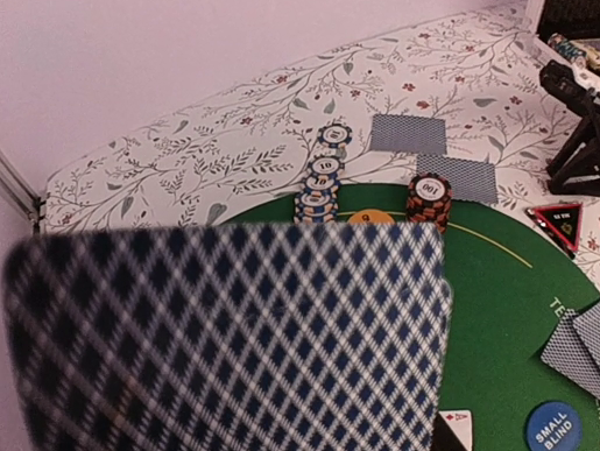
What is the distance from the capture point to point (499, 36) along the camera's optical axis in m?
0.528

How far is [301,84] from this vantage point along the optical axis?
51.1 centimetres

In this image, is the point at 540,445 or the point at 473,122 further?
the point at 473,122

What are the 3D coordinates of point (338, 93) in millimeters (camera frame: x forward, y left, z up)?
(488, -48, 168)

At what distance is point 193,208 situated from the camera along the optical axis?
1.358 ft

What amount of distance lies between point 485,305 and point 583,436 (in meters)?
0.140

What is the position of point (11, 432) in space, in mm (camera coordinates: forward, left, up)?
(284, 286, -205)

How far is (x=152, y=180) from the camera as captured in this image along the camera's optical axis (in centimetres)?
45.1

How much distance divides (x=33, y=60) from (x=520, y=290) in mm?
573

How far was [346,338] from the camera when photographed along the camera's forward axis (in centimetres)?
5.5

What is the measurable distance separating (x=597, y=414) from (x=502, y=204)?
0.710 feet

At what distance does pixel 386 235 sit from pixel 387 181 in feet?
1.137

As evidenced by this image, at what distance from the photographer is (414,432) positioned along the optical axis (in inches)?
2.46

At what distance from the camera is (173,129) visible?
49.9cm

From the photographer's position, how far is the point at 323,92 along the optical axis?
49.2cm

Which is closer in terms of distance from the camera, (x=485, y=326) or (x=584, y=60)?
(x=485, y=326)

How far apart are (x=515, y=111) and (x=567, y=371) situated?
31.9 centimetres

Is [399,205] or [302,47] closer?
[399,205]

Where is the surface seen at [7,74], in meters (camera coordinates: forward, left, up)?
(0.369, 0.359, 0.178)

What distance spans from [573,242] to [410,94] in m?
0.267

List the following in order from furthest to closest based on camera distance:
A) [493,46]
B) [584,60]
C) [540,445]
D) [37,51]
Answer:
[493,46]
[584,60]
[37,51]
[540,445]

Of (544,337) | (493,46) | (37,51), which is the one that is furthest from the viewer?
(493,46)

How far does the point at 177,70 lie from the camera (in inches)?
18.89
